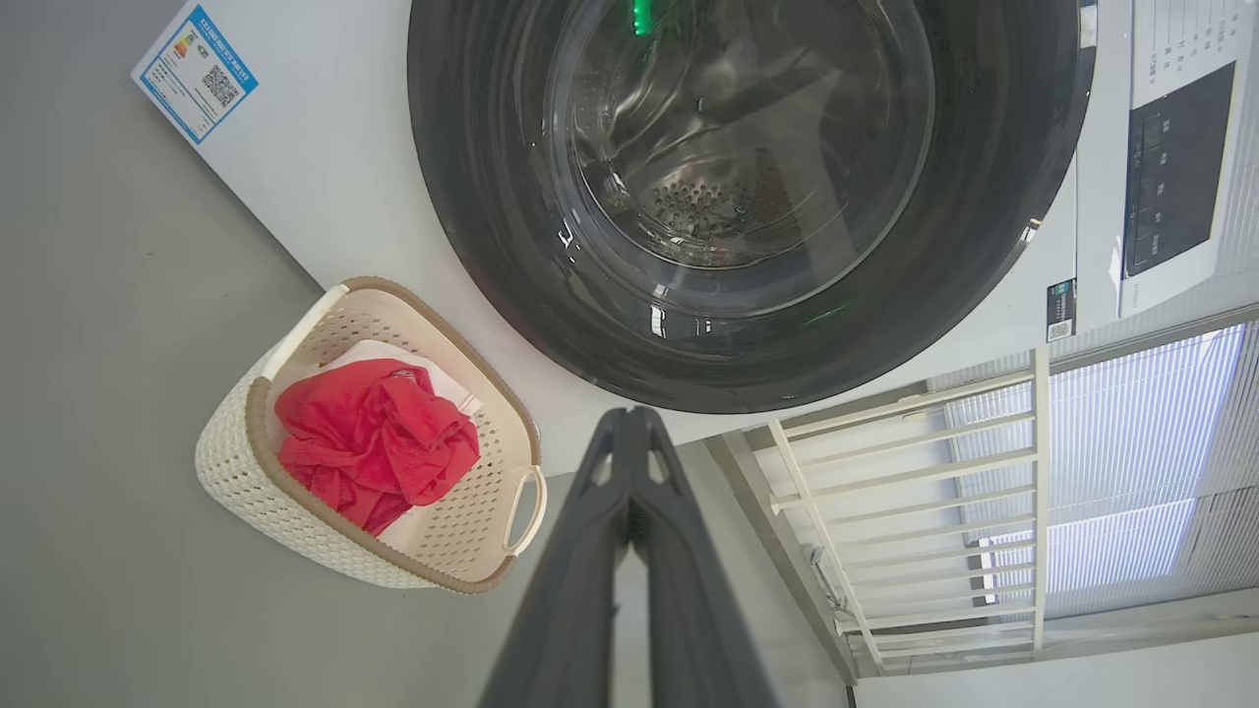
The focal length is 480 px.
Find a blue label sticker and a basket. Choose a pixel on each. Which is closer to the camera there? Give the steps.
Blue label sticker: at (199, 80), depth: about 37.1 cm
Basket: at (448, 549), depth: about 51.7 cm
Comparison: 37.1 < 51.7
Answer: blue label sticker
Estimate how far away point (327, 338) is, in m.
0.466
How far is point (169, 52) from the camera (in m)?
0.359
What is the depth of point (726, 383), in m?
0.480
